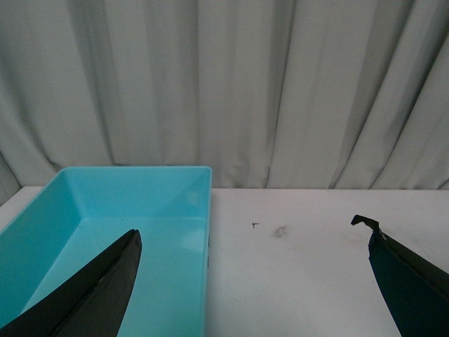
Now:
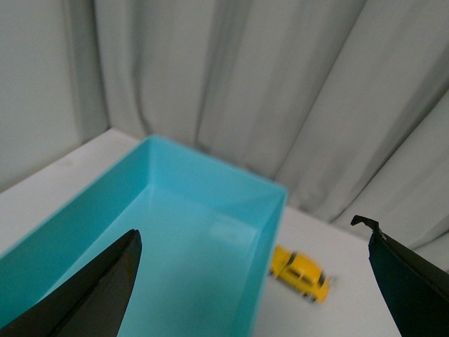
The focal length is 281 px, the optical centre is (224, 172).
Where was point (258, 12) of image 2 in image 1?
[117, 20]
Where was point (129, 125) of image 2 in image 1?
[41, 174]
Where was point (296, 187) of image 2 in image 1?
[221, 166]
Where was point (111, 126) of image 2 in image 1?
[23, 185]
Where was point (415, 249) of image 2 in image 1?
[338, 177]
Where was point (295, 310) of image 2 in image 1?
[258, 266]
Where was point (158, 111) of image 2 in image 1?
[65, 148]
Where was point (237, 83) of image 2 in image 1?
[127, 90]
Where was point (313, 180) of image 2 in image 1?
[231, 152]
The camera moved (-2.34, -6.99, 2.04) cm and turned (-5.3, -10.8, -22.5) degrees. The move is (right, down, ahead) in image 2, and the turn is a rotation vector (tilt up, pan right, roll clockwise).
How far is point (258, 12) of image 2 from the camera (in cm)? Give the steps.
Match in image 1: (117, 20)
Lens distortion: small
Corrected for the turn = (117, 20) rotated by (5.3, 10.8, 22.5) degrees = (240, -30)
Disparity in y = -30 - 12 = -42 px
Pixels from centre = -30 - 172 = -202 px
Depth = (focal length × move down - pixels from centre × move ahead) / disparity = (281 × (-6.99) - (-202) × 2.04) / (-42) = (-1964.19 - (-412.08)) / (-42) = -1552.11 / (-42) = 37.0 cm
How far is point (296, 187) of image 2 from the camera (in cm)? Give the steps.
Match in image 1: (221, 166)
Lens distortion: small
Corrected for the turn = (221, 166) rotated by (5.3, 10.8, 22.5) degrees = (281, 150)
Disparity in y = 150 - 187 = -37 px
Pixels from centre = 150 - 172 = -22 px
Depth = (focal length × move down - pixels from centre × move ahead) / disparity = (281 × (-6.99) - (-22) × 2.04) / (-37) = (-1964.19 - (-44.88)) / (-37) = -1919.31 / (-37) = 51.9 cm
